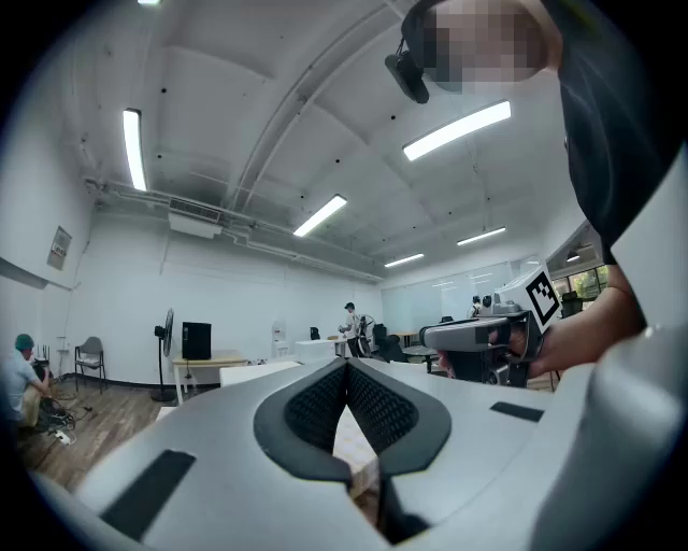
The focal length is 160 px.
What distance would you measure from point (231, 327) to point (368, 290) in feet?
14.440

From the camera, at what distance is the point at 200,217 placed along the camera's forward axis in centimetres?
209.5

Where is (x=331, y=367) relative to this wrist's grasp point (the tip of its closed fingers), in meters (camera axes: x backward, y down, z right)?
(0.015, 0.004, -0.015)

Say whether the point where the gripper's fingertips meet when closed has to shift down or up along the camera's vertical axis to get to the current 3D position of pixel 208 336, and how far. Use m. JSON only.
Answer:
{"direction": "down", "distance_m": 0.749}

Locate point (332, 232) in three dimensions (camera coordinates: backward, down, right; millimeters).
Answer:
(-4560, -1244, -293)

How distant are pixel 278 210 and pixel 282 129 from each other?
183.6cm

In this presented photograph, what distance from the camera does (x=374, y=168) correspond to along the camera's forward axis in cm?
248.2

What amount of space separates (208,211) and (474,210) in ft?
19.456

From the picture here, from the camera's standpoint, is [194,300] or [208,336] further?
[194,300]

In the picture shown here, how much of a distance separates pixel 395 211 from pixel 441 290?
2.873 metres

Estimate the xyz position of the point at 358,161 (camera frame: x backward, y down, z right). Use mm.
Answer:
(-2346, -1886, 257)

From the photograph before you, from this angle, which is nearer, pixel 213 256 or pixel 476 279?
pixel 213 256

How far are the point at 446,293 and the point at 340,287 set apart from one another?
3321 mm

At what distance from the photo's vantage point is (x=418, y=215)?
3.825 m

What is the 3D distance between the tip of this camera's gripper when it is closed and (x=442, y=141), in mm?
2036

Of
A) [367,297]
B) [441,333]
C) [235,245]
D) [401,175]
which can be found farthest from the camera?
[367,297]

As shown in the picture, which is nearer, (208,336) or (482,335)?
(482,335)

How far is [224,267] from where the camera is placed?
9.575 ft

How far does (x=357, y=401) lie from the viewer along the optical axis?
0.088 meters

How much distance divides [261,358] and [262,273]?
185.9cm

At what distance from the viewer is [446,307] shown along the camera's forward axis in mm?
4374

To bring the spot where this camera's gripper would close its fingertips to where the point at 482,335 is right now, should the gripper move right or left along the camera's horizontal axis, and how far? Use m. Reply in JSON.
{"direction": "right", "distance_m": 0.137}

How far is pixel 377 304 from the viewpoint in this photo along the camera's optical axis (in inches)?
235.44

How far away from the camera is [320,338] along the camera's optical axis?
4071 mm

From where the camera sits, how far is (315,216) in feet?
7.768

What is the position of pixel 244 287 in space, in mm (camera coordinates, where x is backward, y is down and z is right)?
(-3130, 246, -2082)

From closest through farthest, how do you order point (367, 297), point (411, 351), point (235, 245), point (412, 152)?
point (412, 152)
point (411, 351)
point (235, 245)
point (367, 297)
